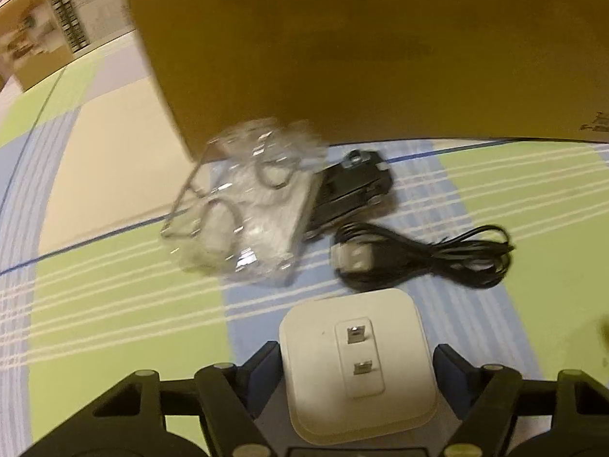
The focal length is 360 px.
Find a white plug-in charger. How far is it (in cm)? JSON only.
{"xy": [310, 342], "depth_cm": 13.4}
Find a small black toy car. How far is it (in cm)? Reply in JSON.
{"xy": [353, 181], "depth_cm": 18.6}
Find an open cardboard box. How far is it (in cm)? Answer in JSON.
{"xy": [393, 61], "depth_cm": 16.7}
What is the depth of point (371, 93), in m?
0.186
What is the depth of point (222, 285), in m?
0.180
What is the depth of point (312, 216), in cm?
18.4
